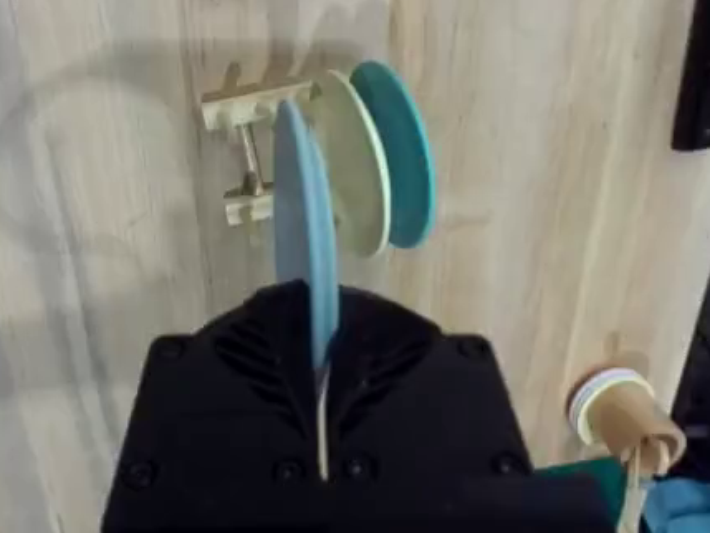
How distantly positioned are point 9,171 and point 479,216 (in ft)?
1.102

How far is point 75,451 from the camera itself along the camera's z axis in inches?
18.60

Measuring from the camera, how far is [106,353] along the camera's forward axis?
444 mm

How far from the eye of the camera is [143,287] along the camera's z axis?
1.412 feet

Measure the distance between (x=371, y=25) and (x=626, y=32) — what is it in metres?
0.193

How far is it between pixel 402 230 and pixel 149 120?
0.179m

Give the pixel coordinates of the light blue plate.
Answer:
(308, 234)

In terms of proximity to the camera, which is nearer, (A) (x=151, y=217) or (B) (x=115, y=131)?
(B) (x=115, y=131)

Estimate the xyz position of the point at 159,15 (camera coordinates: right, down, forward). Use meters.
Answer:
(-0.120, -0.154, 0.362)

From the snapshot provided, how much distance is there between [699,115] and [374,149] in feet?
1.007

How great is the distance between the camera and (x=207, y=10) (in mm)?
368

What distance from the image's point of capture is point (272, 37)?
38.5 cm

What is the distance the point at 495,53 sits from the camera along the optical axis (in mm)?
429

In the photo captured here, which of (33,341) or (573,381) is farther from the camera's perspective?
(573,381)

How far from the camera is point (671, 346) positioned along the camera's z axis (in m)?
0.596

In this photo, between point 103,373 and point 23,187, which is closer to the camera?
point 23,187

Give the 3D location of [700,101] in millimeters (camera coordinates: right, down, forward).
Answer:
(260, -125, 473)

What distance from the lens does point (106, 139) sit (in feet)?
1.255
